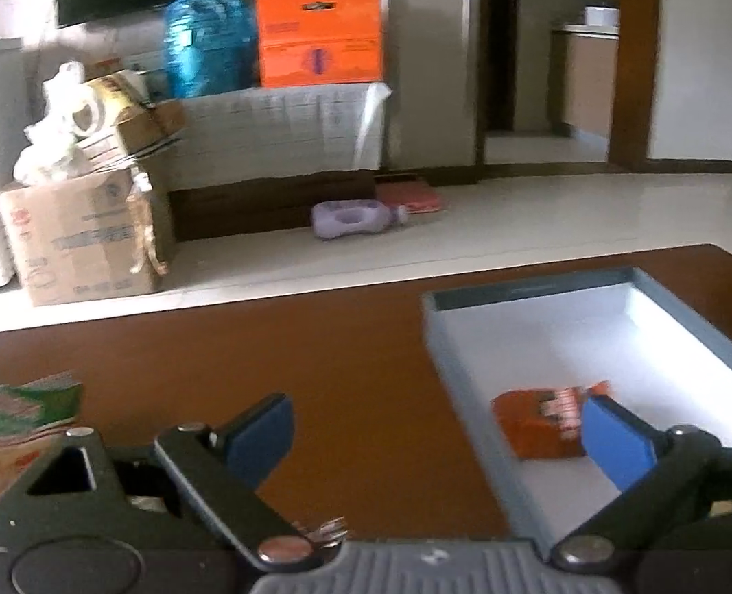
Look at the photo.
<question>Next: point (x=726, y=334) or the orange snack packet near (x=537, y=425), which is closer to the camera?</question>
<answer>the orange snack packet near (x=537, y=425)</answer>
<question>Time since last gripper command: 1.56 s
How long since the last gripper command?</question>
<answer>It's been 1.56 s since the last gripper command.</answer>
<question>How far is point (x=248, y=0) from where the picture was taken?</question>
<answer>about 1.493 meters</answer>
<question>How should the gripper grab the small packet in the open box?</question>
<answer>Gently, with a light pinch.</answer>
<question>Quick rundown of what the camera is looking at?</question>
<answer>It's an indoor room seen over a brown tabletop, with black gripper fingers with blue pads in the foreground. Small packets and a shallow open box sit on the table. Behind it are a pale tiled floor, cardboard boxes, a purple bottle lying on its side and a doorway.</answer>
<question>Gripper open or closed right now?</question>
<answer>The gripper is open, with its two fingers spread apart.</answer>
